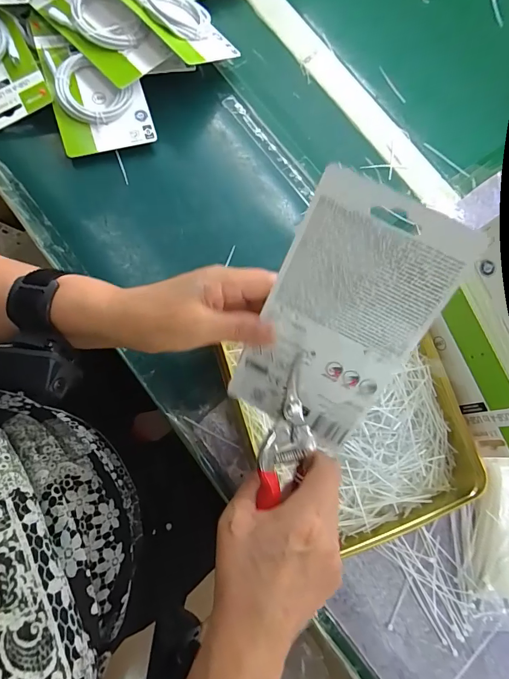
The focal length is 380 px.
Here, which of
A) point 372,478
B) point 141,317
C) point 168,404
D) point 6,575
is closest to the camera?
point 6,575

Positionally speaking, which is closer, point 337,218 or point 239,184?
point 337,218

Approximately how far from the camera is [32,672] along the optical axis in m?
0.168

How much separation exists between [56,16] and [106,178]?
0.183 m

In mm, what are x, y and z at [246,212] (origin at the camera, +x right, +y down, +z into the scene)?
(-10, -146, 434)

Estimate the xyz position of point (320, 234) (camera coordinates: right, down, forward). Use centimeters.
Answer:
(4.1, -6.6, 23.5)

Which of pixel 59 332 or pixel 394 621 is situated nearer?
pixel 59 332

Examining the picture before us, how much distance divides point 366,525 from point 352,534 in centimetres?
1.6

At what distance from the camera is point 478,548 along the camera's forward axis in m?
0.366

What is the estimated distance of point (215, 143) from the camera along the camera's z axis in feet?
1.492

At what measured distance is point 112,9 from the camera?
429 millimetres

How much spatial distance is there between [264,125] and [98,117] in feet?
0.633

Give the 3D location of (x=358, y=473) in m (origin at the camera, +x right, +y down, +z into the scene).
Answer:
(0.093, 0.120, 0.337)

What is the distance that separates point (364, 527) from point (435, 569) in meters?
0.098

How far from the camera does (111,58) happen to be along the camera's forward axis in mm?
418

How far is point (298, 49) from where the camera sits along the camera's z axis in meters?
0.499

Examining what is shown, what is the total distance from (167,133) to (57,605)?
0.458 meters

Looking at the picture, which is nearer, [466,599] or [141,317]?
[141,317]

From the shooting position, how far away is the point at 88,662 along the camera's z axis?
198mm

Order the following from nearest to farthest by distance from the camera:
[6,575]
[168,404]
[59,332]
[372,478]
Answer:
[6,575], [59,332], [372,478], [168,404]

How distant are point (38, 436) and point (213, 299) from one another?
18.3cm

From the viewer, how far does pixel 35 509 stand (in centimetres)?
23.0

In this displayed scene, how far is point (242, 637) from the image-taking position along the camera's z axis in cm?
22.0
